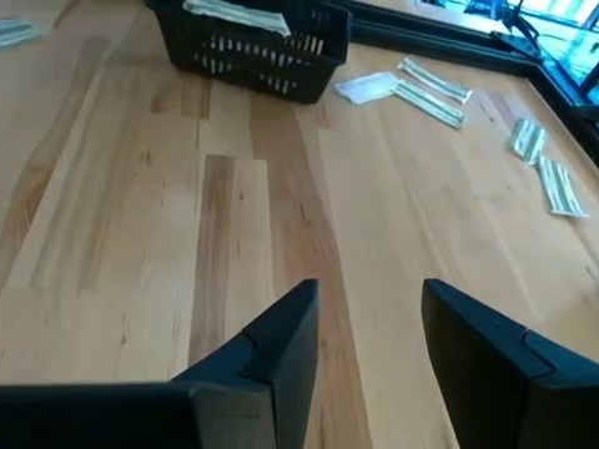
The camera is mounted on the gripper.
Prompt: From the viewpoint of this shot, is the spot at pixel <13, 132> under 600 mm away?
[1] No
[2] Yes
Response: [2] Yes

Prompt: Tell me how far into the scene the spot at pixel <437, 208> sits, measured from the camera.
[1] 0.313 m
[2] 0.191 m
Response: [1] 0.313 m

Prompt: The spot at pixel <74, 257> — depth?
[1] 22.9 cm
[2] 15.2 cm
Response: [1] 22.9 cm

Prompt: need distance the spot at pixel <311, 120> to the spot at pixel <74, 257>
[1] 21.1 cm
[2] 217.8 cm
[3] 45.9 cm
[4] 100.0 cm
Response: [1] 21.1 cm

